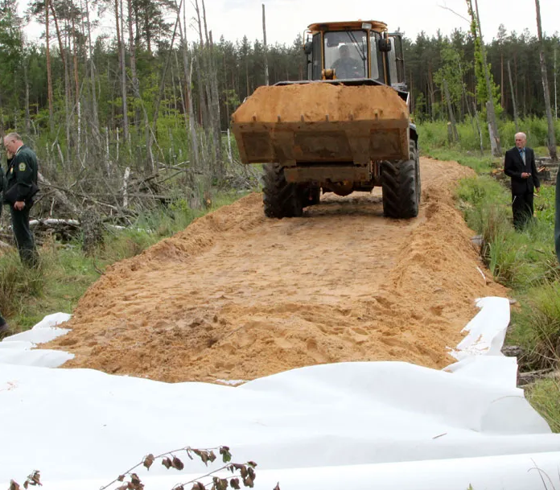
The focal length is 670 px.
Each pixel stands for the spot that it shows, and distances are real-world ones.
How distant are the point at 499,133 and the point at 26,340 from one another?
2956cm

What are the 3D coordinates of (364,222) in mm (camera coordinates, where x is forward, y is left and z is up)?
(9681, -1223, 324)

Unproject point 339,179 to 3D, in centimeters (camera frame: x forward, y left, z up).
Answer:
(893, -79, 88)

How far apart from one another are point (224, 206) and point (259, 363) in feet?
26.3

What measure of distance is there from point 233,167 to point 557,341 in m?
12.3

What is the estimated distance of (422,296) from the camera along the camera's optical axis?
18.9ft

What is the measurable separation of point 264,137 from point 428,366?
16.0 ft

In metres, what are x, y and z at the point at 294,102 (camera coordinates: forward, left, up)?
(8.20, -0.17, 1.74)

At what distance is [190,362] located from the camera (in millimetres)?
4327

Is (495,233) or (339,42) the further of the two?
(339,42)

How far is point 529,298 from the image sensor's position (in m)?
5.71

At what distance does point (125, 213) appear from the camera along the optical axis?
11200mm

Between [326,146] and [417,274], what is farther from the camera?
[326,146]

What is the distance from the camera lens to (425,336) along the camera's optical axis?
465 centimetres

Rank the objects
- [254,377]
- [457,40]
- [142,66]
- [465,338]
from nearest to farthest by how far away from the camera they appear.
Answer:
[254,377] → [465,338] → [142,66] → [457,40]

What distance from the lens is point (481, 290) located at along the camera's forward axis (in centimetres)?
644

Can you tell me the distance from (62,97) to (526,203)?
1117 inches

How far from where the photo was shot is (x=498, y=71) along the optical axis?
204 ft

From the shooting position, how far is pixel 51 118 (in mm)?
23178

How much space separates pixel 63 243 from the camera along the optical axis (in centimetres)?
1050

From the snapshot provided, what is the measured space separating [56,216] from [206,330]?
7184 millimetres

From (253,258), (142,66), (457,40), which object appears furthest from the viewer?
(457,40)

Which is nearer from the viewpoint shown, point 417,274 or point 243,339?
point 243,339
